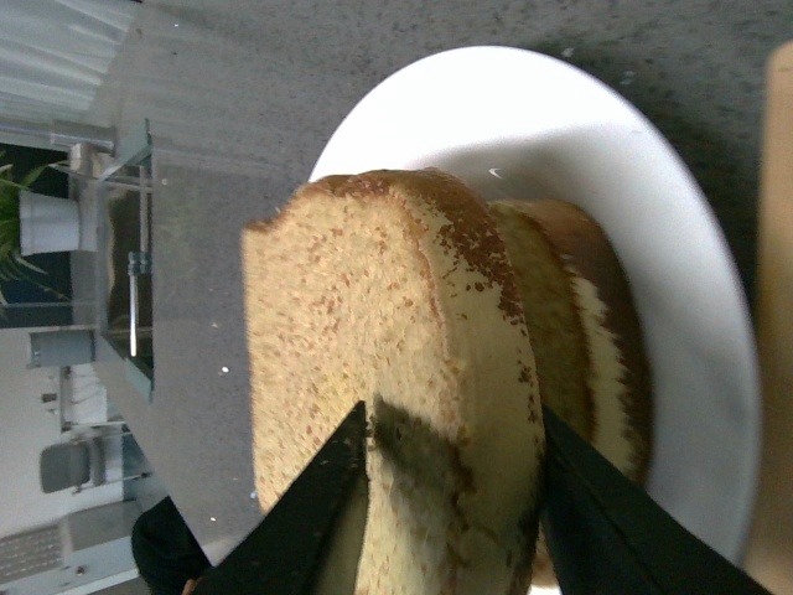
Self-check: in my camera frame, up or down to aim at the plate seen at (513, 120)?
Up.
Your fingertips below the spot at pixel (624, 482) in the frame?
No.
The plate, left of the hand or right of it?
Right.
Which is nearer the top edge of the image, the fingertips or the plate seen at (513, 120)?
The plate seen at (513, 120).
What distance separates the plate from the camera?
0.131 meters.
